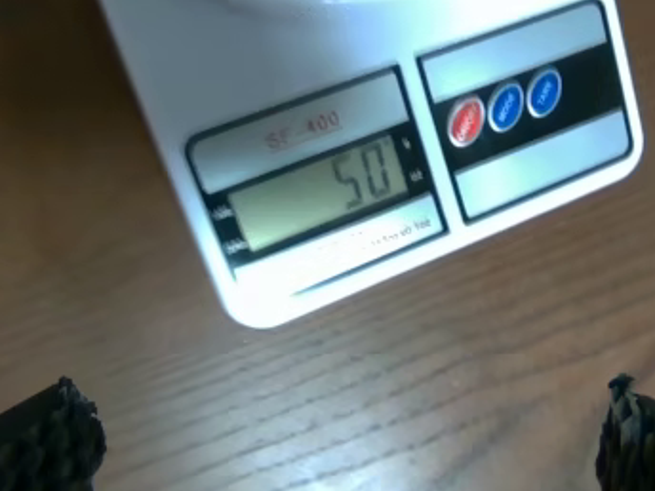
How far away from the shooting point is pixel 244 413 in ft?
0.67

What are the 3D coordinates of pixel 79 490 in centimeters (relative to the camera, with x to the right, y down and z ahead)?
(-3.8, 3.8, 9.9)

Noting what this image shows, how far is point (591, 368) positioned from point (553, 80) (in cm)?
10.7

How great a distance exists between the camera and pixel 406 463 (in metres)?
0.22

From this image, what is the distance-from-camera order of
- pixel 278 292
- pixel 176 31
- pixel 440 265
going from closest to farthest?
pixel 176 31 → pixel 278 292 → pixel 440 265

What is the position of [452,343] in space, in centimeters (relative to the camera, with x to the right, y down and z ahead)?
(4.4, 3.4, 21.6)

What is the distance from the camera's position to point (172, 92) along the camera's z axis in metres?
0.17

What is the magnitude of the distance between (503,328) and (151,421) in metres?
0.12

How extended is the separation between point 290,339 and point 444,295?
55mm

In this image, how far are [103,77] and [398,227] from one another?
0.331ft

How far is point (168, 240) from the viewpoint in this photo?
0.641 ft

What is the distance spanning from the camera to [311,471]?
211 mm

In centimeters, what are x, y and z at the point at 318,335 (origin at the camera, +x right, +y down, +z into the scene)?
(-0.2, 3.0, 20.7)

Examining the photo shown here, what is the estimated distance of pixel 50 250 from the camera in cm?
18.9

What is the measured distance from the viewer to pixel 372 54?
18.0 cm

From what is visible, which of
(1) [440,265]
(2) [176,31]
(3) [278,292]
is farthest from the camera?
(1) [440,265]

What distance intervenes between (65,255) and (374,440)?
11.6 cm

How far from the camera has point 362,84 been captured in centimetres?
18.1

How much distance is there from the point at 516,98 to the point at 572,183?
0.04 meters

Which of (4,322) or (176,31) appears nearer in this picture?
(176,31)

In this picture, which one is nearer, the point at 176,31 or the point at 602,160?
the point at 176,31

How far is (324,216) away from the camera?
0.19m
